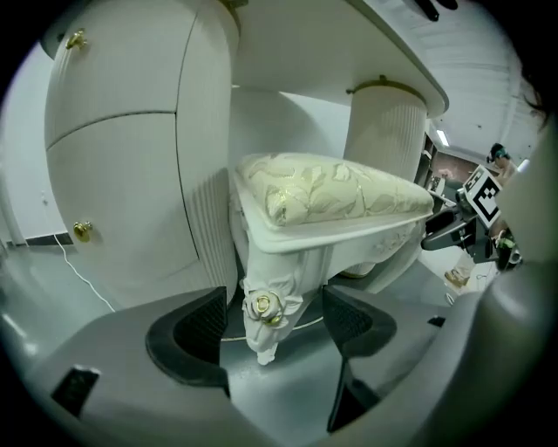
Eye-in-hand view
So how far away from us is the point at (266, 152) in this picture? Report lengths in inches. Leave out the unit.
22.2
Depth of the point at (308, 142) from the viewer? Report lengths in inches. Leave out the unit.
23.6
camera to the point at (243, 140) distance pls
Report lengths in inches. Leave out the unit.
20.1
Give me the range from the camera to the point at (287, 144). Report lengths in inches. Leave out the unit.
22.7
Distance of the point at (258, 129) from the lens? Report lengths in inches. Leave out the unit.
20.0
Camera distance of the point at (231, 143)? Report lengths in inches. Leave out the unit.
19.8
The point at (286, 124) is how far from the camera? Report lengths in inches. Leave out the unit.
20.8
Please give distance of the point at (243, 140) from the point at (287, 144). Report lengths in inches. Leave out the unit.
8.1
